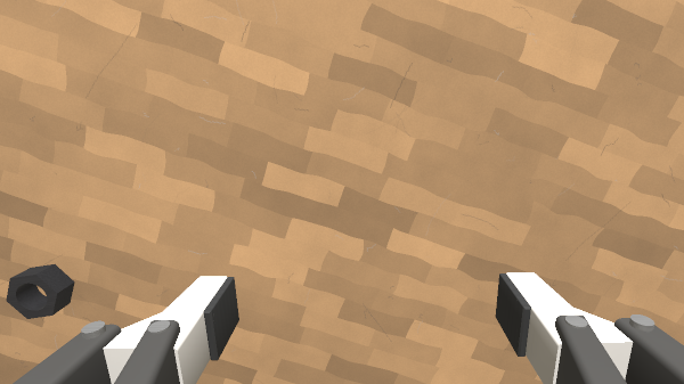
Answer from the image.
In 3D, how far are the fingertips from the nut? About 0.220 metres
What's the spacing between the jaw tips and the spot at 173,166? About 0.145 metres
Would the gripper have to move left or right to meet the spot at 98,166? Left
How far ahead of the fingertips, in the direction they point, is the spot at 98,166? About 0.098 metres
